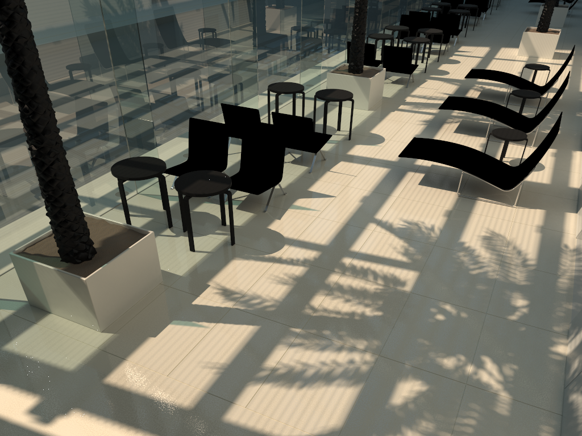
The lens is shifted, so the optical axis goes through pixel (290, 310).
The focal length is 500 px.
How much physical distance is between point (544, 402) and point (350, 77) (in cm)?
842

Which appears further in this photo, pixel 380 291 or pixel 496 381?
pixel 380 291

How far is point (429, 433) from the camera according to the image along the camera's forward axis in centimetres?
404

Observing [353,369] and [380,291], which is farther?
[380,291]

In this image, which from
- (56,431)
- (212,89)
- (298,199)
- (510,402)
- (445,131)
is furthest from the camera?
(445,131)

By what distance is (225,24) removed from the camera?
8.15 metres

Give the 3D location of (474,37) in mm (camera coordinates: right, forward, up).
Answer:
(6422, 17307, 9543)

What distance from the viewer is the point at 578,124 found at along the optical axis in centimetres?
1014

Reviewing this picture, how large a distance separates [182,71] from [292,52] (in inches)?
153

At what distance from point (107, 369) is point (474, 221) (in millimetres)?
5140

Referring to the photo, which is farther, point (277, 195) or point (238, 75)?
point (238, 75)

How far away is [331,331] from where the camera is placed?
16.5 ft

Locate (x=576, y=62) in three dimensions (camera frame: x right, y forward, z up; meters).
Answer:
(8.37, 14.52, 7.27)

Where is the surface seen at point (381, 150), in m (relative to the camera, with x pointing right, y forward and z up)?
(1.62, 8.87, 2.86)

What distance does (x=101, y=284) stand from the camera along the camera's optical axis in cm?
476

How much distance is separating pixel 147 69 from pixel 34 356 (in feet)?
14.4

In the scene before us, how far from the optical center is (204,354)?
15.5 ft

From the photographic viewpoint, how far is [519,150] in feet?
29.4

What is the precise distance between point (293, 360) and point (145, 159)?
3.56 metres

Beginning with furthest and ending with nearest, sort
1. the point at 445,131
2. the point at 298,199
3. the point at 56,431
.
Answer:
1. the point at 445,131
2. the point at 298,199
3. the point at 56,431

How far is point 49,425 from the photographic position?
4.06 metres

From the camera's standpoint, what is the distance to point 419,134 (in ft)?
31.4

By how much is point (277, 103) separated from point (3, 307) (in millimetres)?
6069
